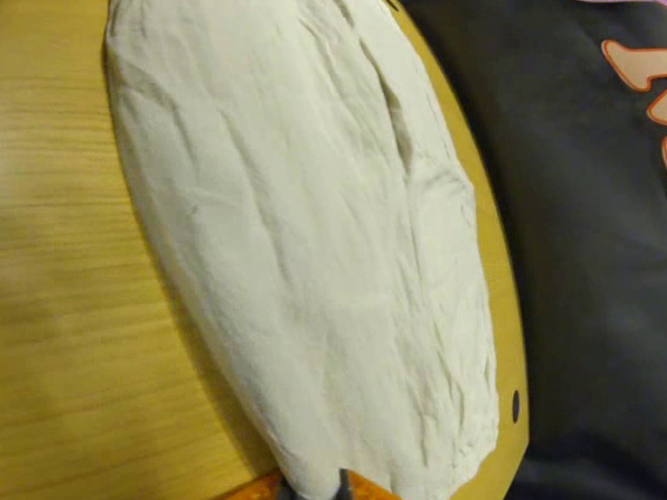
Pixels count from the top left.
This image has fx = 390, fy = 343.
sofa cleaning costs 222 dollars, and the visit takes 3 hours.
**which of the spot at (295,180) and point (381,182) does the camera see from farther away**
Point (381,182)

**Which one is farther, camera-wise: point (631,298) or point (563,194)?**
Point (563,194)

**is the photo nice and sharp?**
not really, it's a bit soft and blurry.

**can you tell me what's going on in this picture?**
a wrinkled, pale piece of fabric is lying on a wooden table, with something dark beyond the table's edge and bits of orange at the bottom of the frame.

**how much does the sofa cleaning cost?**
it costs 222 dollars.

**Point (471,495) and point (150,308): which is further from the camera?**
Point (471,495)

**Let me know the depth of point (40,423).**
2.5 inches

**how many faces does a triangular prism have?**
a triangular prism has five faces.

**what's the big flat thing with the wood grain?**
it looks like a light wooden tabletop with a curved edge.

